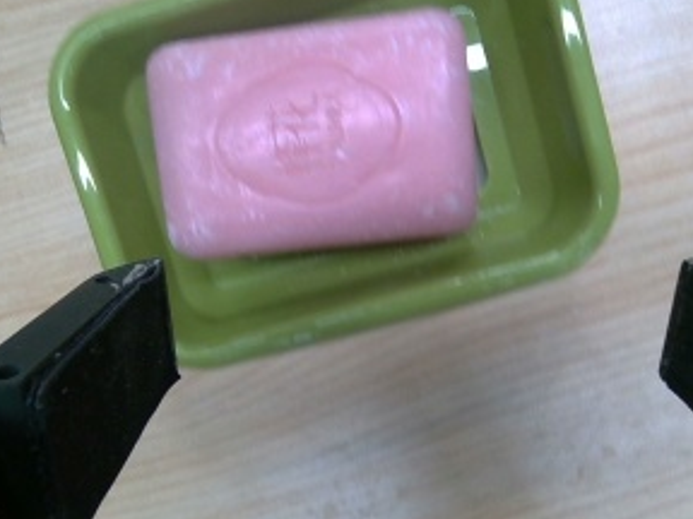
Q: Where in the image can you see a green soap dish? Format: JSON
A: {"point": [578, 212]}
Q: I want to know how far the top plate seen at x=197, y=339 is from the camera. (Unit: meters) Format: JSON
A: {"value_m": null}
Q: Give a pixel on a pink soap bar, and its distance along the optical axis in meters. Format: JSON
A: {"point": [314, 128], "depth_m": 0.122}
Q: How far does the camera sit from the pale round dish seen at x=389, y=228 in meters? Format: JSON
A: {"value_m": null}
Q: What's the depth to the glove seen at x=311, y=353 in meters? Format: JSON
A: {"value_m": null}
